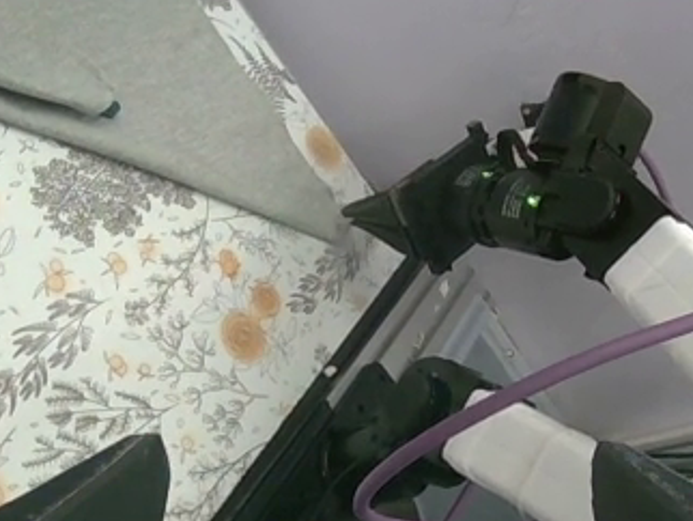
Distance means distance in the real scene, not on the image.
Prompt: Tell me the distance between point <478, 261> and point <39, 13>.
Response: 451 millimetres or so.

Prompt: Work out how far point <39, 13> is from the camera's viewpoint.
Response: Roughly 589 millimetres from the viewpoint.

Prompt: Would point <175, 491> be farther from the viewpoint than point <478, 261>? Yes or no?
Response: No.

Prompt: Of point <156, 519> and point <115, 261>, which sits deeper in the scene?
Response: Point <115, 261> is deeper.

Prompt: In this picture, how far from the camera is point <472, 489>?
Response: About 730 millimetres.

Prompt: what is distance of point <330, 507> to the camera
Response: I'd estimate 592 millimetres.

